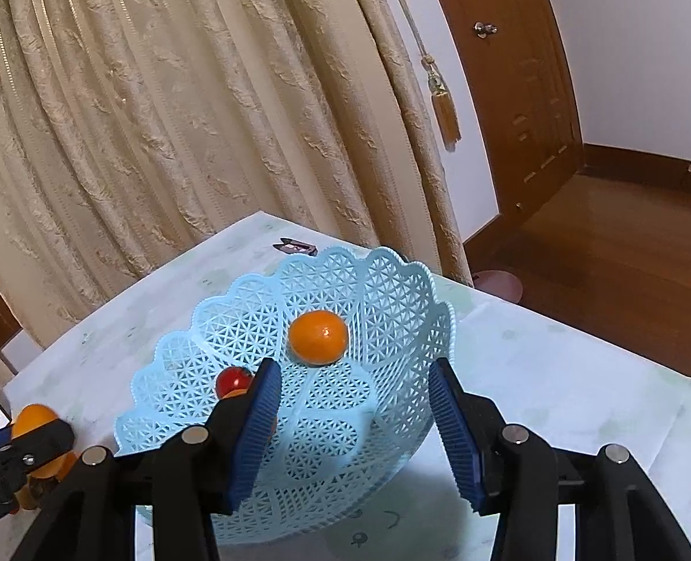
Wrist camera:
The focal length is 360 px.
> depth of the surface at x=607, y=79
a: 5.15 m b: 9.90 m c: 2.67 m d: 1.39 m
d
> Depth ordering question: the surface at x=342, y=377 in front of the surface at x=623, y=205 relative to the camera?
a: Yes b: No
a
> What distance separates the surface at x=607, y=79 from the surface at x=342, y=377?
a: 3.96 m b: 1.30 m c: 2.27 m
c
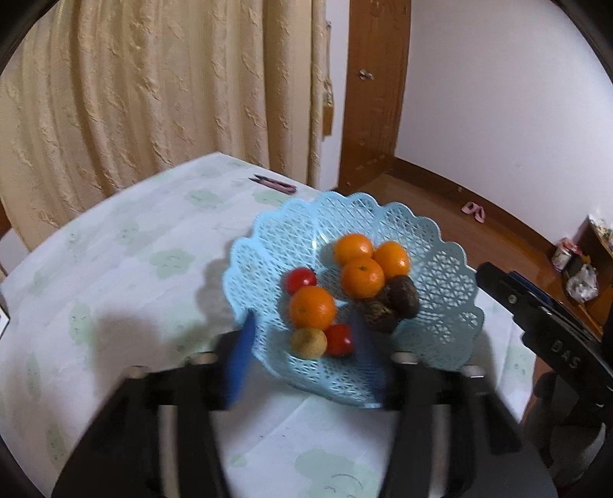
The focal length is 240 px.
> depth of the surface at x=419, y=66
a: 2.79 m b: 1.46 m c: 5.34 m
b
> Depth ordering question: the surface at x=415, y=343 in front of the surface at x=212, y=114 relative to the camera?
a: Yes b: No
a
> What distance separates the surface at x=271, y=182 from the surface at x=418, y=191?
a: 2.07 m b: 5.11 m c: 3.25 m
a
